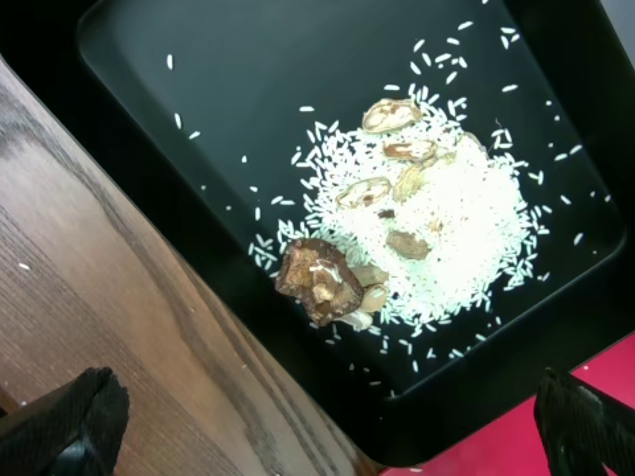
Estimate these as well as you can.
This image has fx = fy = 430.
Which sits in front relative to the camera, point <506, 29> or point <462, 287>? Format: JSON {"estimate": "point <506, 29>"}
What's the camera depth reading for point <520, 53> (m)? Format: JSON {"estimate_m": 0.19}
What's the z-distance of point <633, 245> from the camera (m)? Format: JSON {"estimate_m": 0.22}
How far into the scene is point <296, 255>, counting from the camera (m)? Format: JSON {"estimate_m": 0.20}
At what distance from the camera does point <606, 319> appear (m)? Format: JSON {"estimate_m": 0.20}
